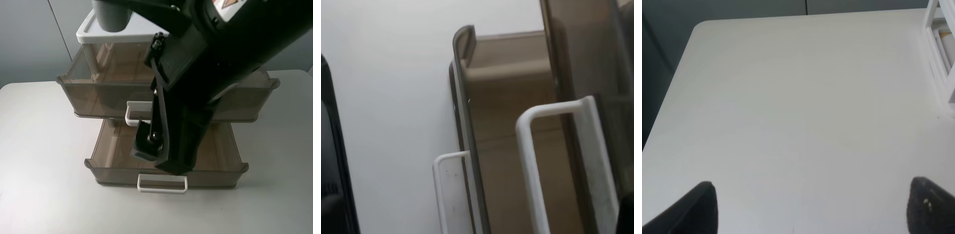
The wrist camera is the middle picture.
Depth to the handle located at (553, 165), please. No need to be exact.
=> 39 cm.
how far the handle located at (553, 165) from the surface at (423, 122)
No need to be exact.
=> 15 cm.
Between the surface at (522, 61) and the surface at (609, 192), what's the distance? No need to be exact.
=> 25 cm.
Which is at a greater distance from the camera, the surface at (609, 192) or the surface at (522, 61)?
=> The surface at (522, 61).
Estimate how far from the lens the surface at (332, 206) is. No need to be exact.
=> 11 cm.
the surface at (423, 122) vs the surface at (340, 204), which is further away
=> The surface at (423, 122).
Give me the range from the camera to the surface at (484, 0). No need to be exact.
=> 42 cm.
